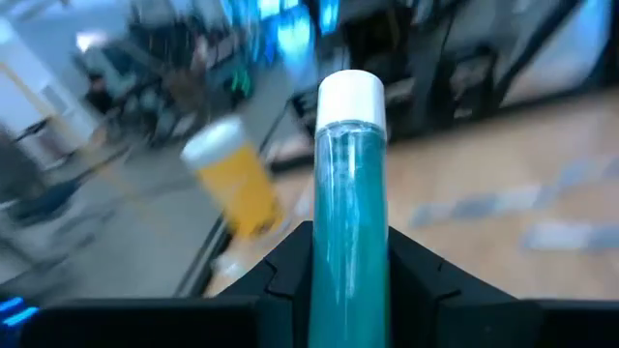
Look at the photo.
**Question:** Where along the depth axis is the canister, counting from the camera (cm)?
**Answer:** 50.4

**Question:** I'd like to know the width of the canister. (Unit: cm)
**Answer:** 10.2

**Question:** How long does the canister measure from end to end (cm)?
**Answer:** 20.7

